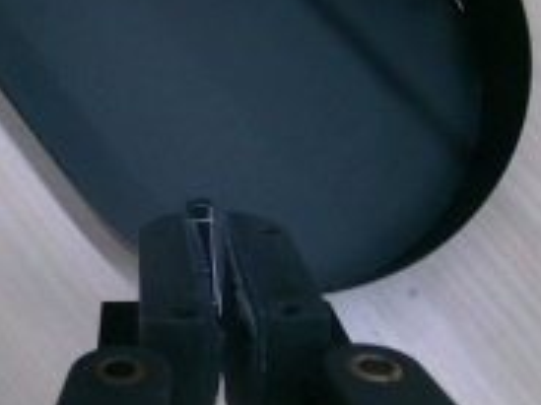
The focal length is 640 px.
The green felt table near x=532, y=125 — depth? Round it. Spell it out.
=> green felt table not found
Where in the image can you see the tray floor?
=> x=235, y=39
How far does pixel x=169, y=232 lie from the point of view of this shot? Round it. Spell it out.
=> eleven centimetres
